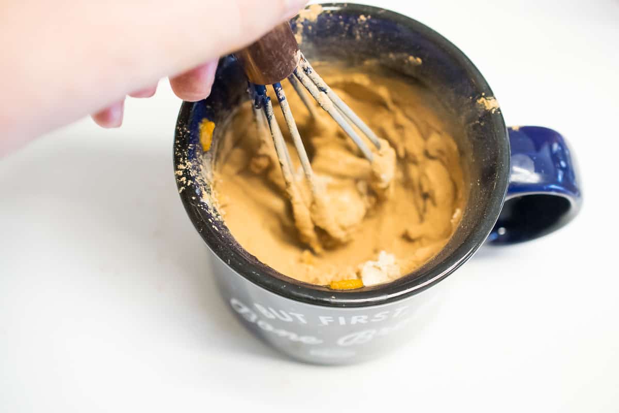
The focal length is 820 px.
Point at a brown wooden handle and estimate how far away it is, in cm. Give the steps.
Location: (270, 56)
Endpoints: (247, 76), (294, 36)
Apparent size = √((294 - 247)² + (76 - 36)²) = 62 px
Real size ≈ 1.6 cm
Distance from the camera = focal length · real size / apparent size = 820 · 1.6 / 62 = 21.2 cm
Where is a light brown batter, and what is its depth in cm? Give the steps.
Location: (347, 186)
Endpoints: (220, 210), (459, 161)
Apparent size = √((459 - 220)² + (210 - 161)²) = 244 px
Real size ≈ 7.7 cm
Distance from the camera = focal length · real size / apparent size = 820 · 7.7 / 244 = 25.9 cm
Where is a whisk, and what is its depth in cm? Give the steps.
Location: (300, 75)
Endpoints: (272, 30), (335, 238)
Apparent size = √((335 - 272)² + (238 - 30)²) = 217 px
Real size ≈ 6.1 cm
Distance from the camera = focal length · real size / apparent size = 820 · 6.1 / 217 = 23.1 cm
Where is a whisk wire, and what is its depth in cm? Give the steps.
Location: (337, 101)
Endpoints: (300, 59), (379, 148)
Apparent size = √((379 - 300)² + (148 - 59)²) = 119 px
Real size ≈ 3.5 cm
Distance from the camera = focal length · real size / apparent size = 820 · 3.5 / 119 = 24.1 cm
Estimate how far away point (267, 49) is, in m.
0.205
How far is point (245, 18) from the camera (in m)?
0.169
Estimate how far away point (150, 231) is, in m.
0.286
